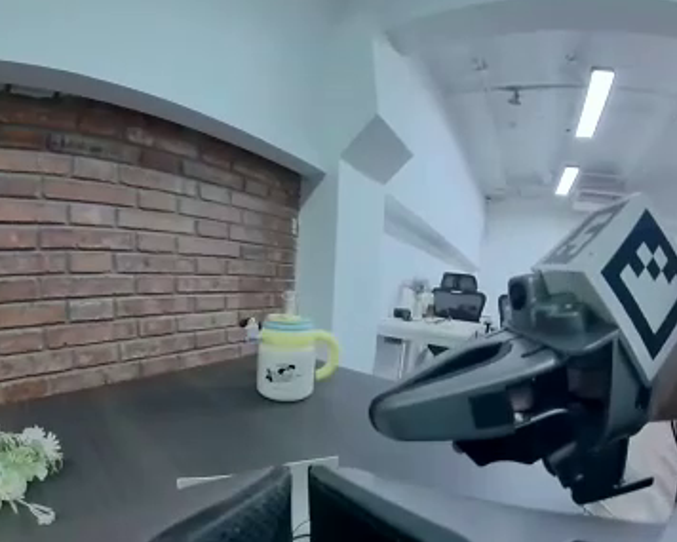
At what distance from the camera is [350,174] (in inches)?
46.41

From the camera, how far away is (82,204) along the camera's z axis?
532 mm

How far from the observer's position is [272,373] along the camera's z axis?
0.50 m

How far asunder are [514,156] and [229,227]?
15.556 ft

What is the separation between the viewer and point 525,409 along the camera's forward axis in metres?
0.12

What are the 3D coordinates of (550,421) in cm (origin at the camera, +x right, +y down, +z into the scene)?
(11.5, 7.2, 12.3)

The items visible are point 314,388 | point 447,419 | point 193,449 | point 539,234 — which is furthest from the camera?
point 539,234

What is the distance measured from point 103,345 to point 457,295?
2567mm

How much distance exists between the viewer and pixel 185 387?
0.51m

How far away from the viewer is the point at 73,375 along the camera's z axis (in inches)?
18.91

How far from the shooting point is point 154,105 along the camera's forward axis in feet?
1.96

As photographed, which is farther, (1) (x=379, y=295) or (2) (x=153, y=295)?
(1) (x=379, y=295)

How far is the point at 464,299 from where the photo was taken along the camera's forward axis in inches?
97.96

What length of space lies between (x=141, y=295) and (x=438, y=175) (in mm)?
2574

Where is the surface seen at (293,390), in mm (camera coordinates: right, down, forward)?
(-81, 225, 502)

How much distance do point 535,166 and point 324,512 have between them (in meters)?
5.61

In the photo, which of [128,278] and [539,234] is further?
[539,234]
